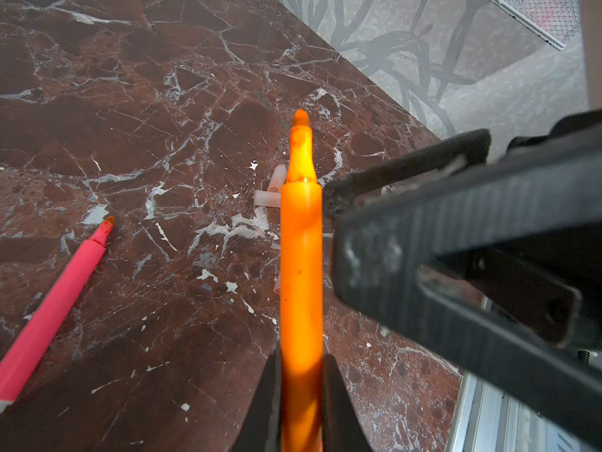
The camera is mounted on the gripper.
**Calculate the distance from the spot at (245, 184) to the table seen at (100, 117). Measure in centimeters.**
about 15.9 centimeters

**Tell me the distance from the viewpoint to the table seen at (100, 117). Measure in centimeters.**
about 26.3 centimeters

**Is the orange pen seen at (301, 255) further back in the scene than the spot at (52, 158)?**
no

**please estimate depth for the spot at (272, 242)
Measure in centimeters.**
about 25.8 centimeters

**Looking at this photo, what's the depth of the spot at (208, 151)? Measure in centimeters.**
about 29.0 centimeters

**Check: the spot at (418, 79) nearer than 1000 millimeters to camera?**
yes

